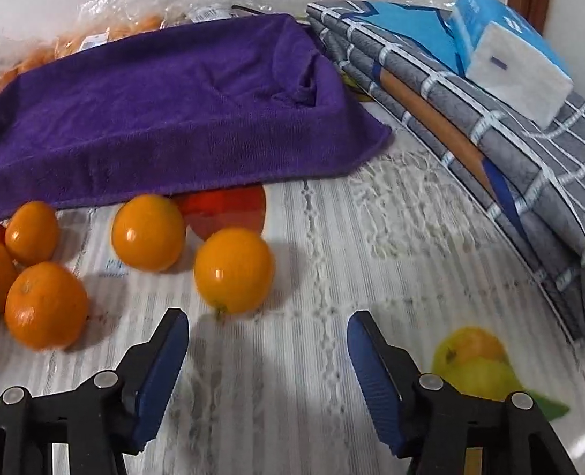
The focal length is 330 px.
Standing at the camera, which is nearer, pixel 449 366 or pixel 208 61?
pixel 449 366

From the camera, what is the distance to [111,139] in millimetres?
145

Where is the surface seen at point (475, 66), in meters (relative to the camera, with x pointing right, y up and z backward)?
(0.139, 0.125, -0.194)

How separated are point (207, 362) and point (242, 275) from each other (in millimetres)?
38

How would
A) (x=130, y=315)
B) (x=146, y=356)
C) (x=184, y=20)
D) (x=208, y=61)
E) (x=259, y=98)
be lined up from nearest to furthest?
(x=146, y=356)
(x=130, y=315)
(x=259, y=98)
(x=208, y=61)
(x=184, y=20)

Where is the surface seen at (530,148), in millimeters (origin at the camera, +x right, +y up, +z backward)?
(117, 42, -126)

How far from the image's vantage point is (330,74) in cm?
18.3

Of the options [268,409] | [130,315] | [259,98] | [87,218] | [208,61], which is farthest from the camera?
[208,61]

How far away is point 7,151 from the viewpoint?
0.679ft

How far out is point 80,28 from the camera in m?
0.319

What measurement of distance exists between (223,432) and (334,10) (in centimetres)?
29.6

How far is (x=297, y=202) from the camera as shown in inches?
6.55

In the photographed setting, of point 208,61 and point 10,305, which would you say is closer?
point 10,305

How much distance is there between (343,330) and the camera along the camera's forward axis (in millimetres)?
125

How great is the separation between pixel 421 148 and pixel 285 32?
6.24 inches

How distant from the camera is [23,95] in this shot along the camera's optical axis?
0.826 ft

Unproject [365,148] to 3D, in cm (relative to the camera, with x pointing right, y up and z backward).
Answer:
(4.3, 5.2, -18.5)

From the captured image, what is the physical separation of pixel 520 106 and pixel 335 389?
24.5cm

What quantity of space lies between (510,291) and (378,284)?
0.228 feet

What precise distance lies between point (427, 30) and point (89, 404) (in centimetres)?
35.0

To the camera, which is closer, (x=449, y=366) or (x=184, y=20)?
(x=449, y=366)

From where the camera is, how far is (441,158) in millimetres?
180

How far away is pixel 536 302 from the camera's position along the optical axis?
128mm
